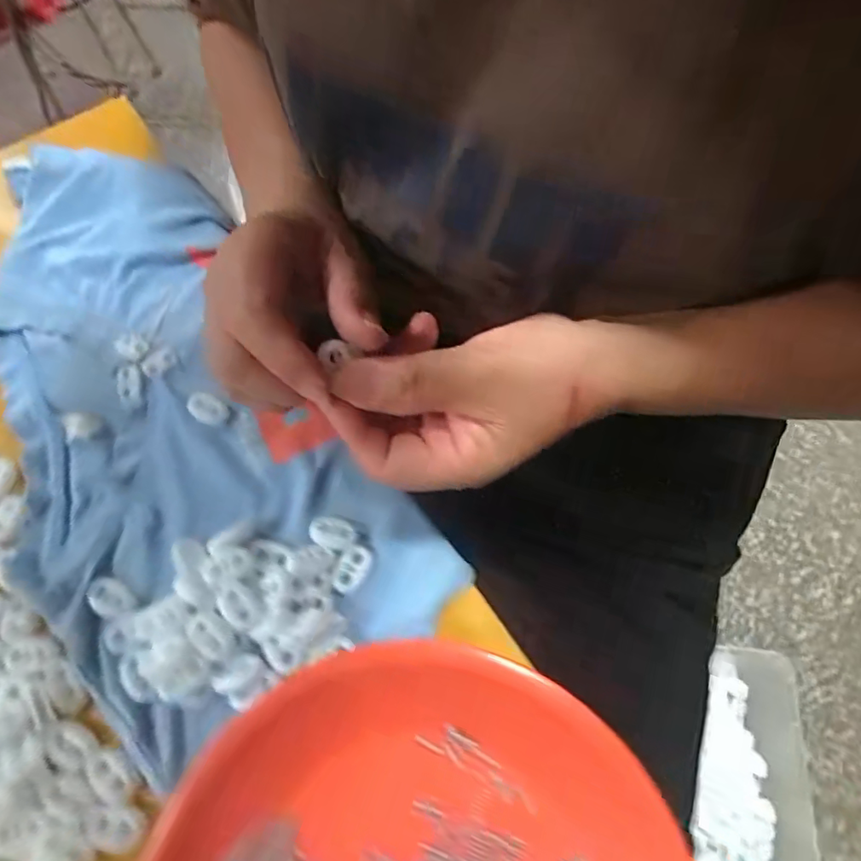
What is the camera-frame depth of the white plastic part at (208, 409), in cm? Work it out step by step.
Edges: (189, 396), (225, 421)
Actual span parallel to the image plane ≈ 2.3 cm
Apparent span = √((225 − 189)² + (421 − 396)²) = 44 px
Focal length ≈ 500 px
Depth = focal length × actual span ÷ apparent span = 500 × 2.3 ÷ 44 = 26.1 cm
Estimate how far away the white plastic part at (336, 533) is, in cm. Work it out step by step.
Edges: (309, 526), (357, 539)
Actual span parallel to the image plane ≈ 2.3 cm
Apparent span = √((357 − 309)² + (539 − 526)²) = 50 px
Depth = focal length × actual span ÷ apparent span = 500 × 2.3 ÷ 50 = 23.0 cm
